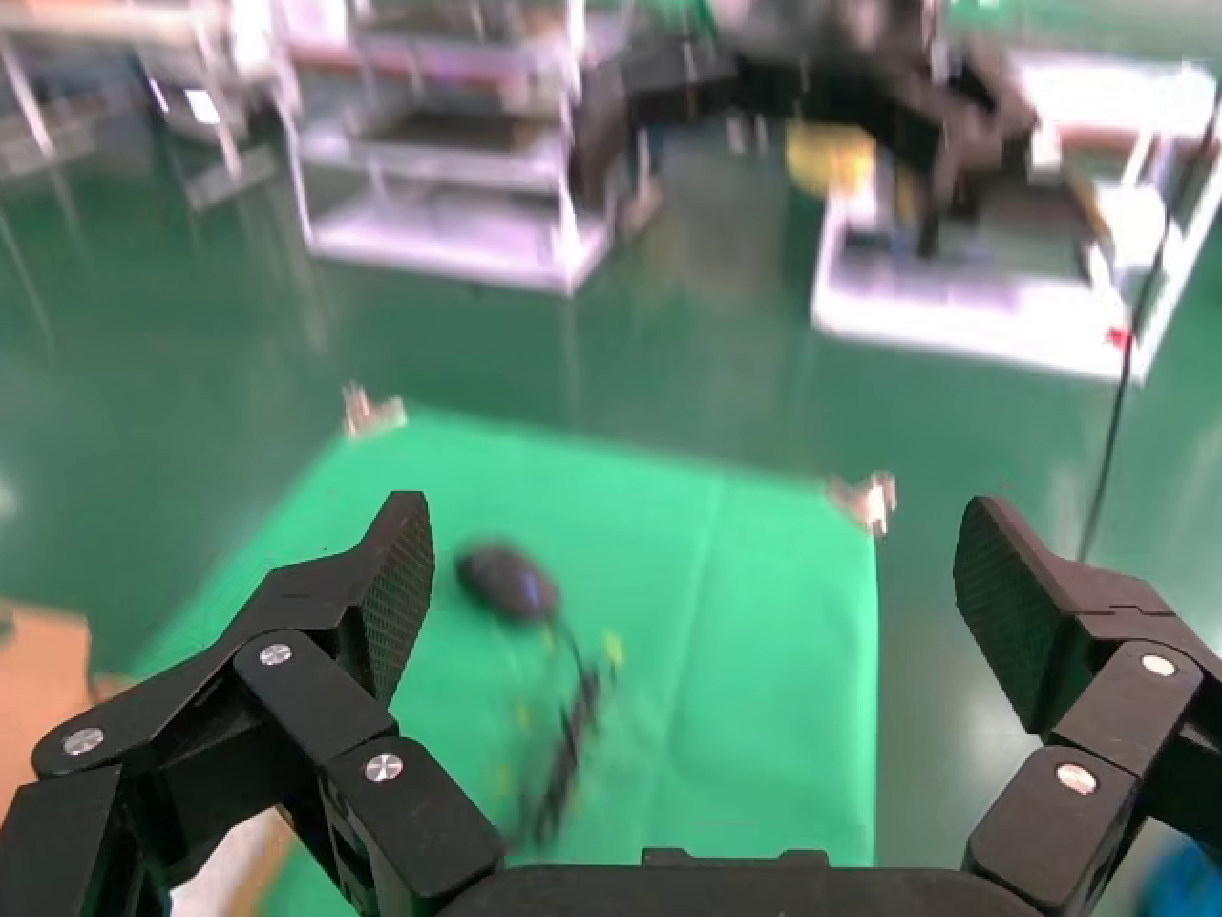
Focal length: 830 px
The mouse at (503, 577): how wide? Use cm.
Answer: 5.3cm, roughly.
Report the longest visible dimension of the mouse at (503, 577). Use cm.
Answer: Roughly 9.4cm.
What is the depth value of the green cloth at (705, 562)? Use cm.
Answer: 73.1cm.
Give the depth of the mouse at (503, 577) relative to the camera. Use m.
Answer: Somewhere near 0.677m.
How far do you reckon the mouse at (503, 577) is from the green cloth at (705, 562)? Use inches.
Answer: ~7.0in
